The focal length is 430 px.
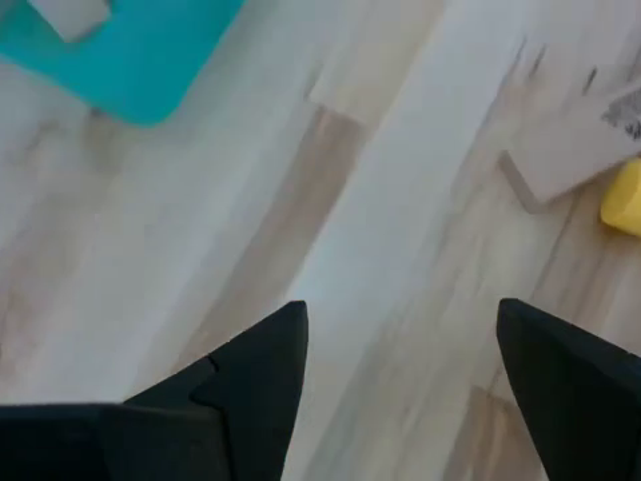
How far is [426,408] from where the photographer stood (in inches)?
7.18

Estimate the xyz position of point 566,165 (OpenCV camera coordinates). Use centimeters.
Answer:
(10.9, -3.3, 18.1)

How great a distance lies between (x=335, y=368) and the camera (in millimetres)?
190

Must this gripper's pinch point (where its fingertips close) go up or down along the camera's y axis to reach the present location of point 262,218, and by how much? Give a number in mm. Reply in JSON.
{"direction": "up", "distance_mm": 31}

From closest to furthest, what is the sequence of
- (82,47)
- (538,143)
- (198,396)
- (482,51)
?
1. (198,396)
2. (538,143)
3. (482,51)
4. (82,47)

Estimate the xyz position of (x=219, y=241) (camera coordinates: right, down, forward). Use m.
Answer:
(-0.047, 0.000, 0.208)

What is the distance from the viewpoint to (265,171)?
0.212 metres

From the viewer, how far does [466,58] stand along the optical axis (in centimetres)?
21.0

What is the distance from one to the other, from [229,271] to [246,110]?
8.0 centimetres

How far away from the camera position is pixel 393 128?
208 millimetres

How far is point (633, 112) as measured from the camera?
0.590ft

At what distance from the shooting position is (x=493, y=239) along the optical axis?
0.192m

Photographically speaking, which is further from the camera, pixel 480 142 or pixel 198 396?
pixel 480 142

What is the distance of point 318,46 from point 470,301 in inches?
5.77

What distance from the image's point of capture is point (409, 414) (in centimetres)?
18.3

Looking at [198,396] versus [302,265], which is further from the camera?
[302,265]

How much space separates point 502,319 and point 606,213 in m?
0.116

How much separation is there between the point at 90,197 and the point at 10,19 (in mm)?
109

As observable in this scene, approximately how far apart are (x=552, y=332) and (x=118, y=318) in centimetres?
18.8

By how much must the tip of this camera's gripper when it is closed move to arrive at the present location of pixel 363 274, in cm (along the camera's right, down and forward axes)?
(-0.1, -0.5, 8.9)

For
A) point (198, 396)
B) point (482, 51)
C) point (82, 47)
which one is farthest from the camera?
point (82, 47)

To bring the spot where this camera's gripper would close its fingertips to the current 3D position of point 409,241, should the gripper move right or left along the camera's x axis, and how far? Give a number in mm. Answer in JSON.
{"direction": "right", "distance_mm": 20}

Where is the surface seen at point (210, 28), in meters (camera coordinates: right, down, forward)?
(-0.053, -0.103, 0.216)

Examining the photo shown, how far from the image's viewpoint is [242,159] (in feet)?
0.703

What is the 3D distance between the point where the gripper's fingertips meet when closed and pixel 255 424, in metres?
0.049

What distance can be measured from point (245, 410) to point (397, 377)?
0.432 ft
